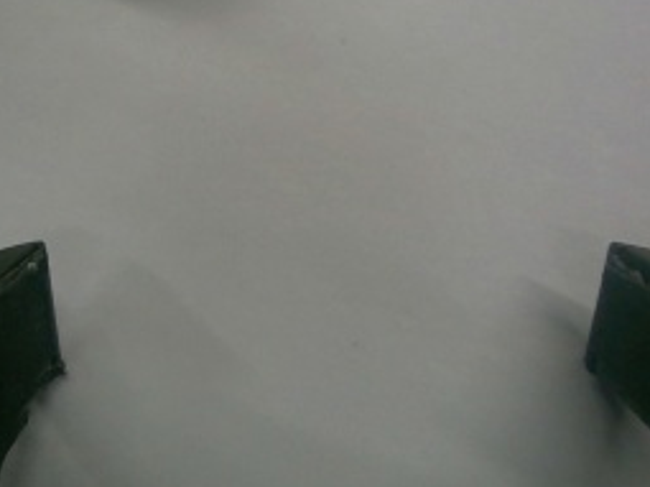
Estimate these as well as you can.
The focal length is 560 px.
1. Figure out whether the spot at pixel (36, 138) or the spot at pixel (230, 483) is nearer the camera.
the spot at pixel (230, 483)
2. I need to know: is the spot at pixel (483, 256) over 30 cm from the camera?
no
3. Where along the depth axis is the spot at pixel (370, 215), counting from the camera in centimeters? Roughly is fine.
12 cm
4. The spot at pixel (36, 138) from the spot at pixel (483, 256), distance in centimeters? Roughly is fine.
11 cm
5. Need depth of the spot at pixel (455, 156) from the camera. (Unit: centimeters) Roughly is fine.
13 cm
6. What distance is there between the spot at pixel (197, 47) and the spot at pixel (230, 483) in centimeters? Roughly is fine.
10 cm
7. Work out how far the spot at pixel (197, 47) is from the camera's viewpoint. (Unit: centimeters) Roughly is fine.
14 cm
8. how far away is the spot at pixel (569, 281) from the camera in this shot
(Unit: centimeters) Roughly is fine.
12 cm
